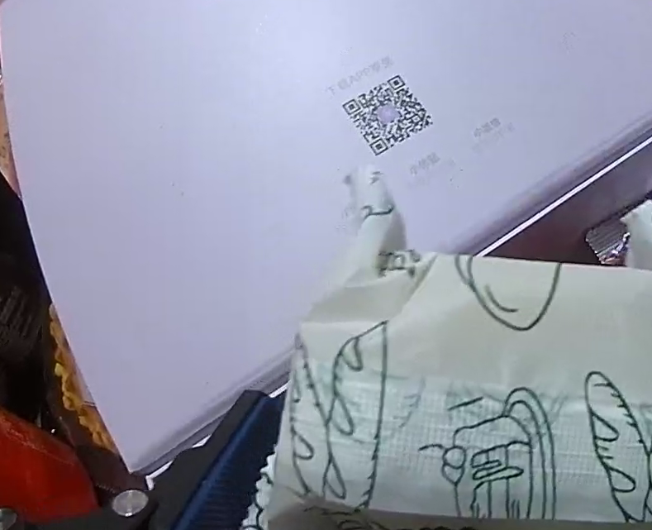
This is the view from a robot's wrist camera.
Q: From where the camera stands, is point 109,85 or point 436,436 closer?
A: The closer one is point 436,436.
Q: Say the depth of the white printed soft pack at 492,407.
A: 2.6 in or so.
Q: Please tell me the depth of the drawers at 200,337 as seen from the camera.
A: I can't see the drawers here.
